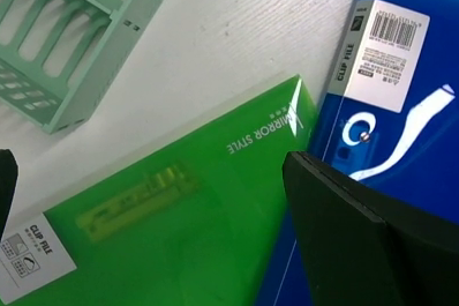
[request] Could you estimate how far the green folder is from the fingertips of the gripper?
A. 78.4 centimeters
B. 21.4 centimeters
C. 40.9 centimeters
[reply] B
